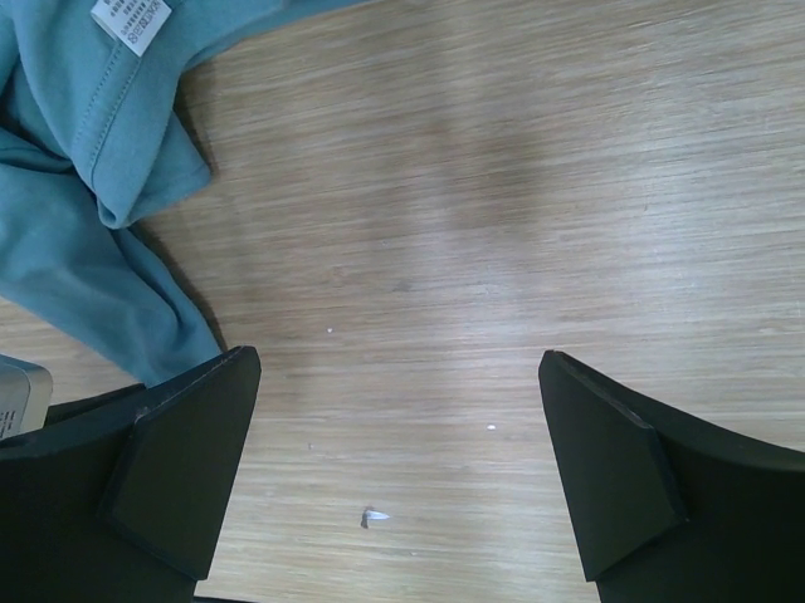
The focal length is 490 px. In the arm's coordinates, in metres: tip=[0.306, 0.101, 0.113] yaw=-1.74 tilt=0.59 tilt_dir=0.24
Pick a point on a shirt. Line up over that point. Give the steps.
Shirt: pixel (88, 239)
Where the gripper would land: (451, 272)
Error right in the image ~ -0.171 m
Error up in the image ~ 0.014 m
Image right, in the arm's axes = (cos(yaw), sin(yaw)) = (cos(-1.74), sin(-1.74)) = (-0.168, -0.986)
Image up, in the arm's axes = (-sin(yaw), cos(yaw)) = (0.986, -0.168)
Move = error right * image right + error up * image up = -0.171 * (-0.168, -0.986) + 0.014 * (0.986, -0.168) = (0.043, 0.166) m
Target = tip + move = (0.306, 0.101) + (0.043, 0.166) = (0.349, 0.267) m
Distance to move = sqrt(0.043**2 + 0.166**2) = 0.171 m
Lined up before moving (within 0.02 m)? 0.171 >= 0.02, so no
